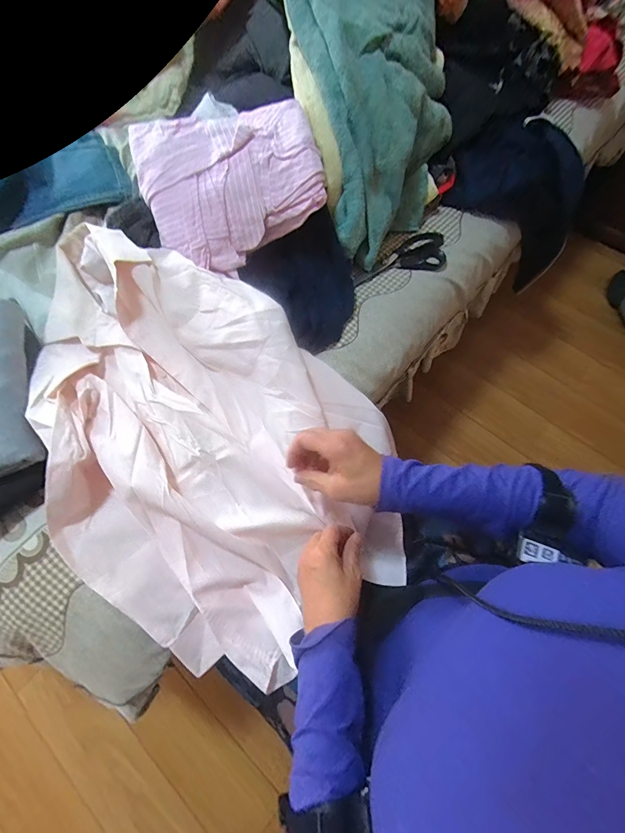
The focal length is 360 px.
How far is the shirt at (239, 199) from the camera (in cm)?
57.9
